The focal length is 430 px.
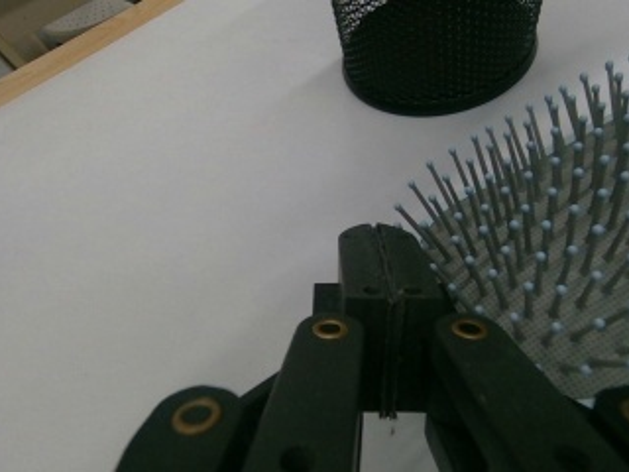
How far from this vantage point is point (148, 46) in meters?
0.262

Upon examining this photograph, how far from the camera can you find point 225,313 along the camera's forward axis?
14.2 cm

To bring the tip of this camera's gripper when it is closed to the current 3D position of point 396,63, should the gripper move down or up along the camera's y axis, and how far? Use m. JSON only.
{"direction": "up", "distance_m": 0.071}

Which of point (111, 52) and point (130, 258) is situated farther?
point (111, 52)

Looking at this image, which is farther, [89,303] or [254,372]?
[89,303]

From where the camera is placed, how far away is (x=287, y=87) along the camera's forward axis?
7.96 inches

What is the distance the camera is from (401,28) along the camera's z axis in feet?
0.473

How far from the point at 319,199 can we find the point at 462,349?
11.4 cm

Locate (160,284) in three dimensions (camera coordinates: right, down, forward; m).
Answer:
(-0.056, 0.017, 0.156)

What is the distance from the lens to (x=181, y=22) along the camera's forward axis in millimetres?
268

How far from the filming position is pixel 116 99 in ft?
0.778

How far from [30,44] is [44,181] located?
1.223 m

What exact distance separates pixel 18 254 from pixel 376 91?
16.7cm

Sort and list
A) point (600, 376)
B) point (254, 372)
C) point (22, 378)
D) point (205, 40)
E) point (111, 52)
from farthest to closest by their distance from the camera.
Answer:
point (111, 52) → point (205, 40) → point (22, 378) → point (254, 372) → point (600, 376)

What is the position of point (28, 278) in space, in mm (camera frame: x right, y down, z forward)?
(-116, 17, 176)

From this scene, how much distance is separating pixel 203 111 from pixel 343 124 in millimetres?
74

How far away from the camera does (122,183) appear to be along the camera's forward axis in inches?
7.64

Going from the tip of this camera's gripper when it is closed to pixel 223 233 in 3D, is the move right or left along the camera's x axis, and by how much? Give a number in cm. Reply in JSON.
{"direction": "left", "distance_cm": 4.9}

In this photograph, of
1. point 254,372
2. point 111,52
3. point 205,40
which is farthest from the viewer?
point 111,52

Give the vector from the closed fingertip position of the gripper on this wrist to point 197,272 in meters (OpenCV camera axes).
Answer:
(-0.057, 0.007, 0.043)

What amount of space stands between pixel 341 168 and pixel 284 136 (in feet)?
0.112

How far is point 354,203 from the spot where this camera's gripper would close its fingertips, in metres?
0.045

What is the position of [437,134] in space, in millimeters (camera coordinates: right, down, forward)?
(47, -39, 161)

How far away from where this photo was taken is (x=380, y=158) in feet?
0.533

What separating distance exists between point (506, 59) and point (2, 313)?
0.707 feet

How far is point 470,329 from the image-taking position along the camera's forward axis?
2.09 inches
